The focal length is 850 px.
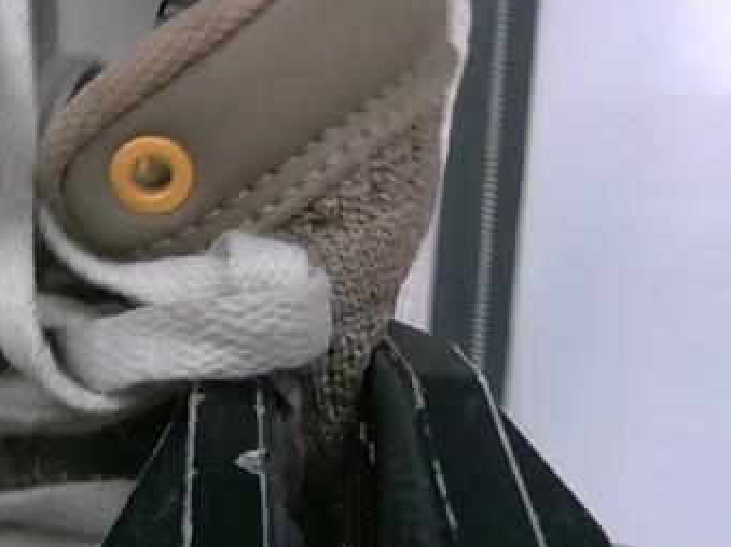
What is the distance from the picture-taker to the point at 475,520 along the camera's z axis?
0.223ft

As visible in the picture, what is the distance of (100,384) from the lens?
78 millimetres

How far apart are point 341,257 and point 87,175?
0.03 meters

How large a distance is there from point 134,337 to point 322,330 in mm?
17

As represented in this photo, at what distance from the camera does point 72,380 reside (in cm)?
7.9

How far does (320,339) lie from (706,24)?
56.0 cm

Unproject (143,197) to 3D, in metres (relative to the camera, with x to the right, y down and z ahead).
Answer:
(-0.020, -0.007, 0.075)

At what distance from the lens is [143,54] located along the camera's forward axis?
73mm

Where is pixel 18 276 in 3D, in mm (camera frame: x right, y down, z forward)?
(-33, 0, 76)

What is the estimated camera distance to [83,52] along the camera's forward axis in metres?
0.10

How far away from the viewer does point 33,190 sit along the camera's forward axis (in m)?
0.08

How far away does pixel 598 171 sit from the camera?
0.61 meters

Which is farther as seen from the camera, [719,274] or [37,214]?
[719,274]

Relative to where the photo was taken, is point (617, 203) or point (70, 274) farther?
point (617, 203)

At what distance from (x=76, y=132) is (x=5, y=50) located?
0.02m

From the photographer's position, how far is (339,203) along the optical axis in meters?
0.08

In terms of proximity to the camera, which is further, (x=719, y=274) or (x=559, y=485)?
(x=719, y=274)

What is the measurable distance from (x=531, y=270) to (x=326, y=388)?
55.7 centimetres

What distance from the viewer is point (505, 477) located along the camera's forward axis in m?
0.07

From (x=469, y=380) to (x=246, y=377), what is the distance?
0.02m

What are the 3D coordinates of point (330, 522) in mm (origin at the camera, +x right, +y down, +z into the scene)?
(-4, 25, 86)
